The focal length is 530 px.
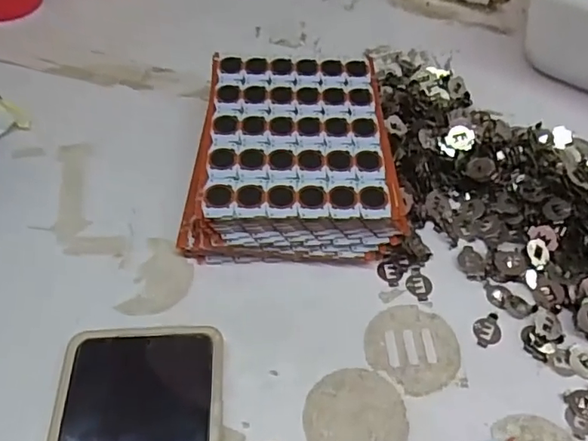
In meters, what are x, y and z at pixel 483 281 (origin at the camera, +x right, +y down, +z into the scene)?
(0.120, 0.038, 0.333)

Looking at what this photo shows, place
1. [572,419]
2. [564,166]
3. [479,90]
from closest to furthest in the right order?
[572,419]
[564,166]
[479,90]

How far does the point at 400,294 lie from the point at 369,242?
38mm

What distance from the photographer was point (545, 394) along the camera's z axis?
294 millimetres

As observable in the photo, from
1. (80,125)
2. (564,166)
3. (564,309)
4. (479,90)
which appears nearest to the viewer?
(564,309)

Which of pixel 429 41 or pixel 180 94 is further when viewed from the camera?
pixel 429 41

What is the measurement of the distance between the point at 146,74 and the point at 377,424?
329 millimetres

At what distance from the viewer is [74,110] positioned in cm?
41.4

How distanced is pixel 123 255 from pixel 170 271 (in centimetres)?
3.3

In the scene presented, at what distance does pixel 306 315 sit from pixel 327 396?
4.9 centimetres

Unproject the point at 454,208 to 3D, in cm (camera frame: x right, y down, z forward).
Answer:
(11.1, -0.9, 36.5)

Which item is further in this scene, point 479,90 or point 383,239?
point 479,90

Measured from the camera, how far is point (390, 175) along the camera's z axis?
0.329 meters

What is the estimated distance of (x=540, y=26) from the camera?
44.0cm

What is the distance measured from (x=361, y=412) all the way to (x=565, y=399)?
0.373 feet

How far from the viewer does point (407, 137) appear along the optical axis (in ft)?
1.254

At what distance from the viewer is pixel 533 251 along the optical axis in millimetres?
330

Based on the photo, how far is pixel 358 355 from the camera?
0.302 metres

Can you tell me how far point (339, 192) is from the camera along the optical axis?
318mm

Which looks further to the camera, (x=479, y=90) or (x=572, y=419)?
(x=479, y=90)

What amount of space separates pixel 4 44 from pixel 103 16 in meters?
0.087

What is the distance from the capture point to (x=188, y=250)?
33.1cm

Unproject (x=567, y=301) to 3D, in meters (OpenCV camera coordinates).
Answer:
(0.164, 0.049, 0.314)
